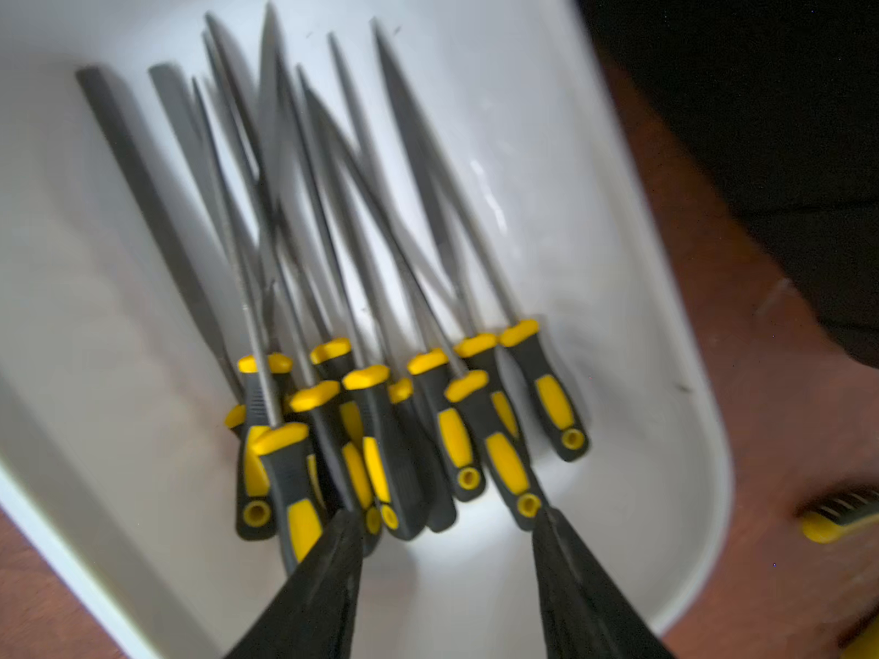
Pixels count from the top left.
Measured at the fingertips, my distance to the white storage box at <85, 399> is 11.0cm.
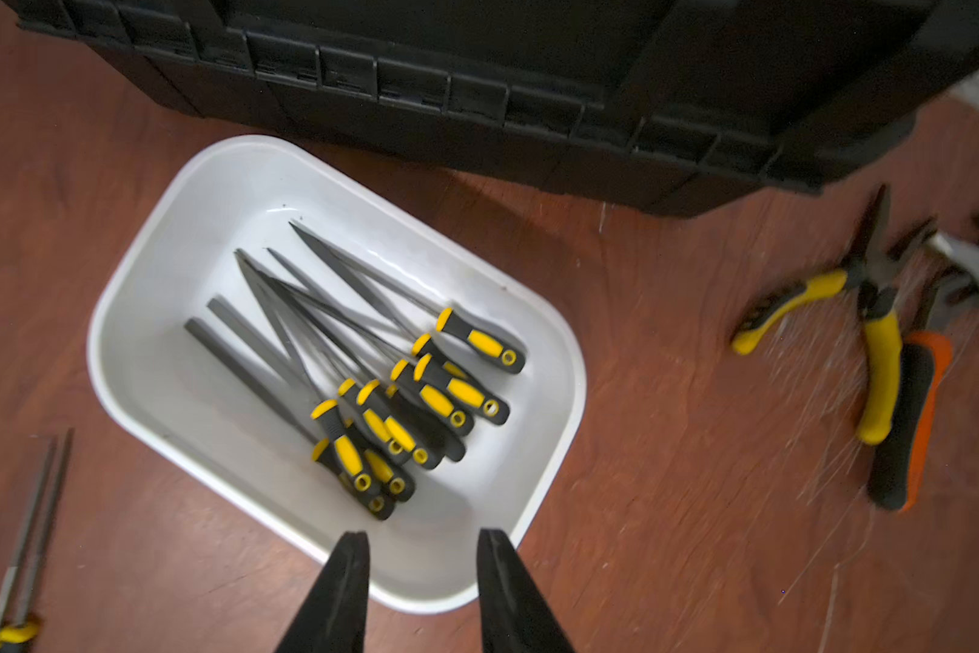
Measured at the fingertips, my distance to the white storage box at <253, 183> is 23.4cm.
